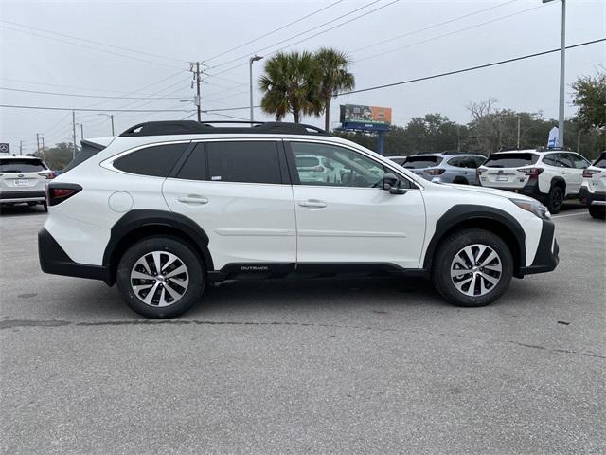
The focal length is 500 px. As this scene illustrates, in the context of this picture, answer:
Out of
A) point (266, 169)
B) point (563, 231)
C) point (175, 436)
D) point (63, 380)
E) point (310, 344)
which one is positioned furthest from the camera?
point (563, 231)

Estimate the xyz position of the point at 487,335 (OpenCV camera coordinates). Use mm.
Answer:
(1540, 899, 4195)

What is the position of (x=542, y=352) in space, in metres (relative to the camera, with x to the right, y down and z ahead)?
(1.83, 0.95, 3.85)

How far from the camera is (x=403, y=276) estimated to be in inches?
194

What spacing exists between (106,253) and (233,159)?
1.43 m

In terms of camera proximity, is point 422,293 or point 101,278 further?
point 422,293

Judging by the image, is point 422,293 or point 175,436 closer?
point 175,436

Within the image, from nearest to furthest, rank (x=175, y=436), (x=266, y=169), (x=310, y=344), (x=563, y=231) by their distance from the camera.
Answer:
(x=175, y=436)
(x=310, y=344)
(x=266, y=169)
(x=563, y=231)

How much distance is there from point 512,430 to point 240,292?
339 cm

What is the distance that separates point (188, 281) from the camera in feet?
15.0

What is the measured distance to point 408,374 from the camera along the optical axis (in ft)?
11.3

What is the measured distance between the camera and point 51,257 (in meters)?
4.55

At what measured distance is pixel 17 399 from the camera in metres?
3.16

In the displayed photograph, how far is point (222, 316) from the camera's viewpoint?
15.5 feet

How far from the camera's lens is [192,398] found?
315cm

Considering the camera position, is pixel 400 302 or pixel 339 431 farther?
pixel 400 302

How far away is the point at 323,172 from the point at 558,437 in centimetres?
292

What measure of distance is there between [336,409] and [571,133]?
7251 cm

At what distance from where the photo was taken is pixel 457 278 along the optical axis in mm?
4887

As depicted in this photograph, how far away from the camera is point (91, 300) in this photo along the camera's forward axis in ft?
17.5

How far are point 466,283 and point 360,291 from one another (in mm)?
1180

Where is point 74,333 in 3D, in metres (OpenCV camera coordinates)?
(-1.97, 0.91, 4.32)

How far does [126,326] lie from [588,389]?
3632 millimetres
